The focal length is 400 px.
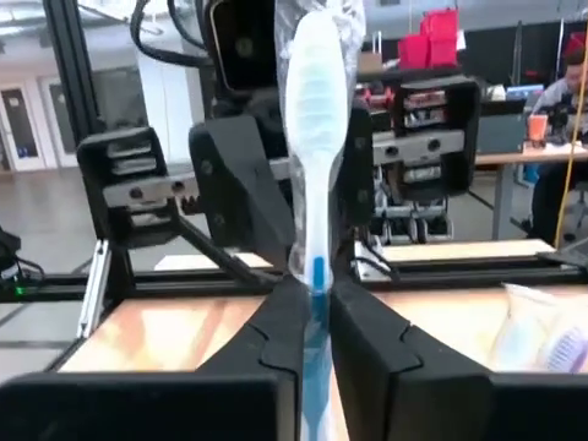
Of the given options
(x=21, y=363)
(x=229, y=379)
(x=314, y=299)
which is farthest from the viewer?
(x=21, y=363)

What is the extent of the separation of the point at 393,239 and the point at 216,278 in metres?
1.676

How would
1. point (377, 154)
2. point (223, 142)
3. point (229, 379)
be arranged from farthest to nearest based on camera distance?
point (377, 154)
point (223, 142)
point (229, 379)

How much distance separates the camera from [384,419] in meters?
0.062

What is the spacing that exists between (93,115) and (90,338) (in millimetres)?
320

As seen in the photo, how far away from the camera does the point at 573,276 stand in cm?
59.1

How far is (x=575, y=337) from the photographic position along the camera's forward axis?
7.68 inches

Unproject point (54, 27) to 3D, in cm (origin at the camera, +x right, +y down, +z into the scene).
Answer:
(-32.6, -26.3, 52.0)

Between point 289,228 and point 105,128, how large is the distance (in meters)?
0.539

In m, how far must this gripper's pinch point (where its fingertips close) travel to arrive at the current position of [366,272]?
0.529

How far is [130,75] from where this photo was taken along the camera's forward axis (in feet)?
14.857

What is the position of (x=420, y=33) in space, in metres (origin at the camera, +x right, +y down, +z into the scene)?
(0.644, -0.952, 2.042)

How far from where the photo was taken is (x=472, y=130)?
0.615 ft

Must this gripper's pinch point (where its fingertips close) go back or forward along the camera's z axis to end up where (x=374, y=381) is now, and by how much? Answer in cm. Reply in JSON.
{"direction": "back", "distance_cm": 4.4}

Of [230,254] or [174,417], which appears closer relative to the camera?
[174,417]

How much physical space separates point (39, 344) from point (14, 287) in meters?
1.691

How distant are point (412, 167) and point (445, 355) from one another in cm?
15.1

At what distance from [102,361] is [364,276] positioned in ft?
1.272

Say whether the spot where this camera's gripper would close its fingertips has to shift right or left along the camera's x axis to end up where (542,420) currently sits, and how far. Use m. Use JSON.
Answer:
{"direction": "right", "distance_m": 0.017}

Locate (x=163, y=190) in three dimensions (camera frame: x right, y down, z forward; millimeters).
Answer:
(-61, -14, 181)

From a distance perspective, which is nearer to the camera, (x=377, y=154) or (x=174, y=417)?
(x=174, y=417)

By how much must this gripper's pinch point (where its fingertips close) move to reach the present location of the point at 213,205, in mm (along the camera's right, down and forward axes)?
(-40, -26, 62)

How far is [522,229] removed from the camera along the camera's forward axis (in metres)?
2.763

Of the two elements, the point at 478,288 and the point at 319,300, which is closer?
the point at 319,300

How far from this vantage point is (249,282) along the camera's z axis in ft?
2.064

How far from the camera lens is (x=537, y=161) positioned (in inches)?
76.43

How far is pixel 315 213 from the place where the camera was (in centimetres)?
10.3
